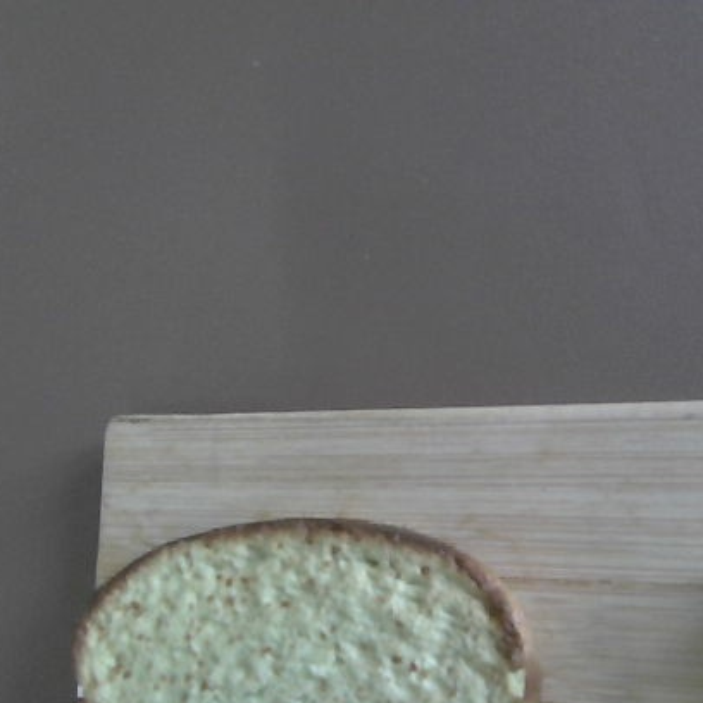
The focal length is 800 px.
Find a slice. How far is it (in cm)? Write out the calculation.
Position in the image: (281, 672)
Edges: (78, 673), (533, 673)
Size in the image = 533 − 78 = 455 px
Physical size ≈ 10.3 cm
Distance = focal length × physical size ÷ size in the image = 800 × 10.3 ÷ 455 = 18.1 cm
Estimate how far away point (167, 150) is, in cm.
23.6
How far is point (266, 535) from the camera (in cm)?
17.5
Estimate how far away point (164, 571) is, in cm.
17.9
